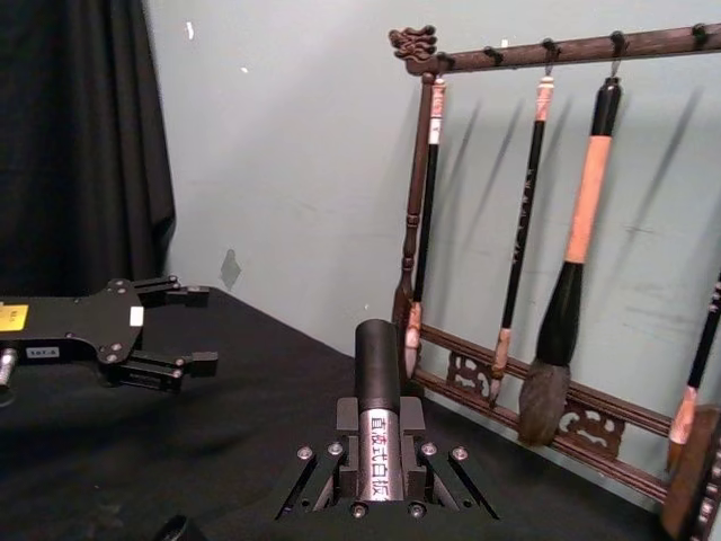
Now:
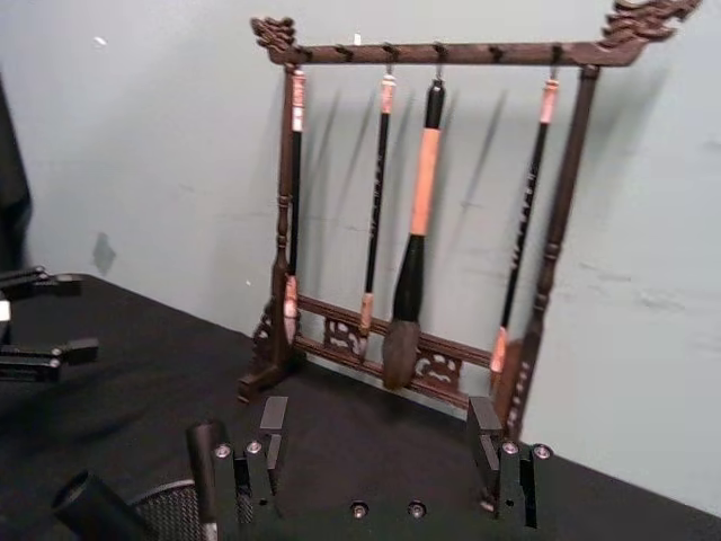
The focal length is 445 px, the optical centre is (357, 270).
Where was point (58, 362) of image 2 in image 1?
[180, 372]
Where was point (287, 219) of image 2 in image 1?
[416, 240]
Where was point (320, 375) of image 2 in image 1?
[439, 415]
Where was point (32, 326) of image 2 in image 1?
[161, 334]
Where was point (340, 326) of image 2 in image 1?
[468, 363]
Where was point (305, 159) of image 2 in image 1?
[436, 177]
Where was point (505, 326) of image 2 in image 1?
[695, 386]
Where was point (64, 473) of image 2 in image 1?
[178, 487]
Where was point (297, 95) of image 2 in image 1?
[436, 105]
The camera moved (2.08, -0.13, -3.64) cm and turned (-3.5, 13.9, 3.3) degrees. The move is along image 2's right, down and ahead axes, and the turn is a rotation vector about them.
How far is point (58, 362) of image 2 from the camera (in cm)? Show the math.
Match in image 1: (180, 372)
Lens distortion: small
Corrected for the turn = (180, 372) rotated by (3.5, -13.9, -3.3) degrees = (49, 370)
Parallax in x = 49 − 58 = -9 px, too small to triangulate
Estimated depth ≈ 30.0 cm
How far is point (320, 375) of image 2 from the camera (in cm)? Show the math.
Match in image 1: (439, 415)
Lens distortion: small
Corrected for the turn = (439, 415) rotated by (3.5, -13.9, -3.3) degrees = (337, 382)
Parallax in x = 337 − 320 = 17 px
Pixels from centre = 337 − 357 = -20 px
Depth = (focal length × move right − pixels from centre × move ahead) / parallax = (445 × 2.08 − (-20) × (-3.64)) / 17 = (925.6 − 72.8) / 17 = 852.8 / 17 = 50.2 cm
